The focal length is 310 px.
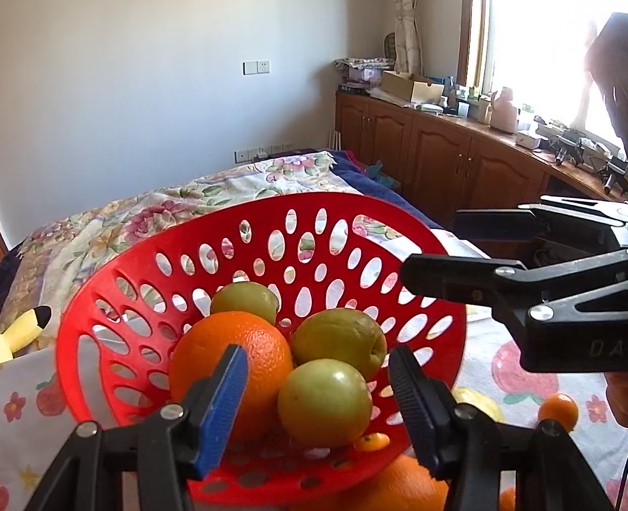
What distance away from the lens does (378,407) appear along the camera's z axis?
164mm

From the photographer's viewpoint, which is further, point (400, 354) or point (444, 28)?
point (444, 28)

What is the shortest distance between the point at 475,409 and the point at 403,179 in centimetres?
178.2

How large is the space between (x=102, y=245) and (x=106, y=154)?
41.16 inches

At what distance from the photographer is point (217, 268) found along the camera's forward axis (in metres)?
0.262

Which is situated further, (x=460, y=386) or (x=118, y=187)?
(x=118, y=187)

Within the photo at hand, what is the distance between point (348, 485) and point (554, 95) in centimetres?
189.1

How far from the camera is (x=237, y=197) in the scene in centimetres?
108.1

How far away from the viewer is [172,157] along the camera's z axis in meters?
1.735

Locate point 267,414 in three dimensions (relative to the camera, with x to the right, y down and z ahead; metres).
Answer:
(-0.025, 0.082, 0.143)

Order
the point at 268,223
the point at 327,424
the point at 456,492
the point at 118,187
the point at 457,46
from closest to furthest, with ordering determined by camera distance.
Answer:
the point at 456,492
the point at 327,424
the point at 268,223
the point at 457,46
the point at 118,187

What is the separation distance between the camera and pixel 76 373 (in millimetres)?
111

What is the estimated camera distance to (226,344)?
15.3 centimetres

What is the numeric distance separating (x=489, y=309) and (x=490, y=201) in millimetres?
1164

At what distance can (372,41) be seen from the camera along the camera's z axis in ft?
6.085

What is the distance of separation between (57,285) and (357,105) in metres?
1.900

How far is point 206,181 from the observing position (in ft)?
3.744

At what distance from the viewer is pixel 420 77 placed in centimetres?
157.4

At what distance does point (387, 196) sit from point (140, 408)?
1.092 metres

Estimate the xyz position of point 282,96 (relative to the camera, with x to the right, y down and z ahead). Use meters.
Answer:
(-0.209, -1.062, 1.854)

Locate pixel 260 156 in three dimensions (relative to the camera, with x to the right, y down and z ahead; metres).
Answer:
(-0.371, -0.688, 2.041)

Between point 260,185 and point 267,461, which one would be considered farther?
point 260,185

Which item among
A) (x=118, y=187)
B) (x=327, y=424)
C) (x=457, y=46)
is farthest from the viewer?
(x=118, y=187)
